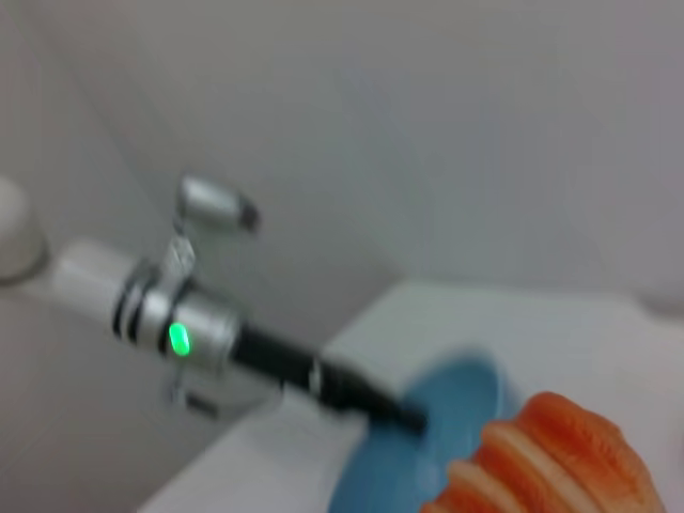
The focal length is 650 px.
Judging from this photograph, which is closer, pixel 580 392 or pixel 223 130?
pixel 580 392

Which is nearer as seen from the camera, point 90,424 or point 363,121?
point 363,121

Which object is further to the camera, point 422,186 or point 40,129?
point 40,129

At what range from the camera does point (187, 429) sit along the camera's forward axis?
4.274 feet

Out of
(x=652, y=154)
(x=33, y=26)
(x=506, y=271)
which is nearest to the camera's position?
(x=652, y=154)

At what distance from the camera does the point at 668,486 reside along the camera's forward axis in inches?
16.13

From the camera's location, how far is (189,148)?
3.522ft

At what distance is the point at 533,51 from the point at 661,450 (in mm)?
315

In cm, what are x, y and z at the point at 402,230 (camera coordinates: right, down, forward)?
(6.8, -3.5, 82.5)

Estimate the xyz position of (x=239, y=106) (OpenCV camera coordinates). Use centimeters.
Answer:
(-15.0, -20.8, 88.9)

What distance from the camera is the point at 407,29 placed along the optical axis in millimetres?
605

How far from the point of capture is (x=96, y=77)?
45.03 inches

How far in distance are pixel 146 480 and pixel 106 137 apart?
67.3cm

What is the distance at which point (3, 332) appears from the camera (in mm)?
1085

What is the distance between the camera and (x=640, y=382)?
0.50 m

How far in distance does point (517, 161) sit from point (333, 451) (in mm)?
331

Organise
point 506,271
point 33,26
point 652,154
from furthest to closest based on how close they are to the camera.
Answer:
point 33,26 > point 506,271 > point 652,154

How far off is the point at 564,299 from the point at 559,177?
128 millimetres

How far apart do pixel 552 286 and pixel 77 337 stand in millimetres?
836

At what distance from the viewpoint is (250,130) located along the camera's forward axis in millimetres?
907

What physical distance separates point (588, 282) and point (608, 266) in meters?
0.03

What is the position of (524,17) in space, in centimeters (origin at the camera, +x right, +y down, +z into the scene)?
(13.7, -18.9, 51.3)

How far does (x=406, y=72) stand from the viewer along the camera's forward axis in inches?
25.25
